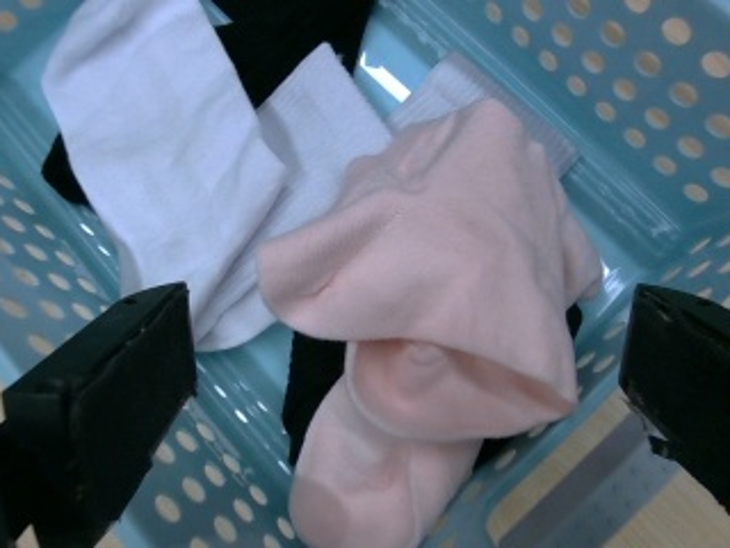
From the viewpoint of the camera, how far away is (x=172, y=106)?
0.209 m

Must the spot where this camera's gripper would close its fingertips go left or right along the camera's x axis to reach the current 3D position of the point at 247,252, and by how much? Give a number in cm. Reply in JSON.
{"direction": "left", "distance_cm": 5.3}

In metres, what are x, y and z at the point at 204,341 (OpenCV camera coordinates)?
(-0.063, 0.027, 0.194)

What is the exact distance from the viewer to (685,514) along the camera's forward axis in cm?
18.7

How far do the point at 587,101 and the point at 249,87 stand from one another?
0.137 m

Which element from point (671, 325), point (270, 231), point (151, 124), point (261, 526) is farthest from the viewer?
point (151, 124)

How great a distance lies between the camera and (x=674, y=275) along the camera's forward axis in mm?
177

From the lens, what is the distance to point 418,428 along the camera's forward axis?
0.513ft

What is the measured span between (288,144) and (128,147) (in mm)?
69

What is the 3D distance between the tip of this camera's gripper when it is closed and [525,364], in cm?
5.1

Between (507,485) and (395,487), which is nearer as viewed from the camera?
(507,485)

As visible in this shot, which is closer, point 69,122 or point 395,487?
point 395,487

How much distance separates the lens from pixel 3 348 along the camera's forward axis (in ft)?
0.424

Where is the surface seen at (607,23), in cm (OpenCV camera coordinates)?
(7.9, -8.1, 16.1)

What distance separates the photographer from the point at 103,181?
0.203 meters

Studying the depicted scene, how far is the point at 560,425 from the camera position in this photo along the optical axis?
0.148m

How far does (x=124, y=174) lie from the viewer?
20.2cm

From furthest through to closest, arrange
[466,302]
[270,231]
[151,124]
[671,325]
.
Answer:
1. [151,124]
2. [270,231]
3. [466,302]
4. [671,325]

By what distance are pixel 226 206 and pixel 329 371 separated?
0.071 m

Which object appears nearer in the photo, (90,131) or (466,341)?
(466,341)

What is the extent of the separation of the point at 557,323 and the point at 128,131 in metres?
0.186

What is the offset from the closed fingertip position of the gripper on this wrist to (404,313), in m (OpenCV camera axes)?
(0.003, 0.003, 0.035)

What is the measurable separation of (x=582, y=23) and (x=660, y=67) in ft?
0.099

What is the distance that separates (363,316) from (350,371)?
2.1cm

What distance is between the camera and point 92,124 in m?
0.215

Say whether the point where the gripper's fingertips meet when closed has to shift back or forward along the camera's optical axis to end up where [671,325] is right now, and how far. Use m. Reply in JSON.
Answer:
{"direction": "back", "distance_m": 0.032}

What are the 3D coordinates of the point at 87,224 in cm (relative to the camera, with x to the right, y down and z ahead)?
(-12.3, -2.2, 21.8)
